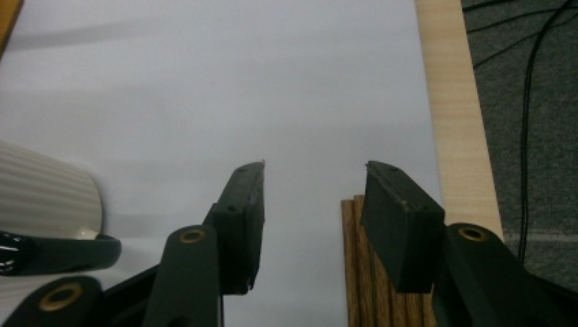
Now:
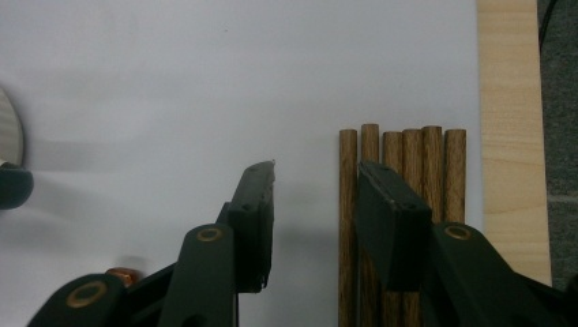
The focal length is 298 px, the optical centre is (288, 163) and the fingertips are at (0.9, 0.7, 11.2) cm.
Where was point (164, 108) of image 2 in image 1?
[208, 186]
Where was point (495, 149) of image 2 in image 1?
[460, 207]
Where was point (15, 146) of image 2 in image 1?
[99, 220]
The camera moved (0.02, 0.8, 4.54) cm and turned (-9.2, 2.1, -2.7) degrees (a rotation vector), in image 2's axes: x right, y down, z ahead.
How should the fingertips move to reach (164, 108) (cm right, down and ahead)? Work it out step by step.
Same point in image 1: (208, 186)
Lens distortion: small
Corrected for the turn = (208, 186) rotated by (9.2, -2.1, 2.7) degrees = (196, 134)
Parallax in x = 196 − 164 = 32 px
Pixels from centre = 196 − 288 = -92 px
Depth = (focal length × move right − pixels from centre × move ahead) ÷ parallax = (298 × 0.02 − (-92) × 4.54) ÷ 32 = (5.96 − (-417.68)) ÷ 32 = 423.64 ÷ 32 = 13.2 cm
Right of the camera = (x − centre x) × depth ÷ focal length = (164 − 288) × 13.2 ÷ 298 = -5.5 cm
Down from the camera = (y − centre y) × depth ÷ focal length = (108 − 163) × 13.2 ÷ 298 = -2.4 cm
Offset = (right, down, depth) − fingertips = (-5.5, -2.4, 13.2) − (0.9, 0.7, 11.2) = (-6.4, -3.1, 2.0) cm
Would closing now pinch that exact spot? no
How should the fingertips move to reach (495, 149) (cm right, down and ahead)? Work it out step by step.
Same point in image 1: (460, 207)
Lens distortion: small
Corrected for the turn = (460, 207) rotated by (9.2, -2.1, 2.7) degrees = (443, 166)
Parallax in x = 443 − 495 = -52 px
Pixels from centre = 443 − 288 = 155 px
Depth = (focal length × move right − pixels from centre × move ahead) ÷ parallax = (298 × 0.02 − 155 × 4.54) ÷ (-52) = (5.96 − 703.7) ÷ (-52) = -697.74 ÷ (-52) = 13.4 cm
Right of the camera = (x − centre x) × depth ÷ focal length = (495 − 288) × 13.4 ÷ 298 = 9.3 cm
Down from the camera = (y − centre y) × depth ÷ focal length = (149 − 163) × 13.4 ÷ 298 = -0.6 cm
Offset = (right, down, depth) − fingertips = (9.3, -0.6, 13.4) − (0.9, 0.7, 11.2) = (8.4, -1.3, 2.2) cm
Would closing now pinch that exact spot? no
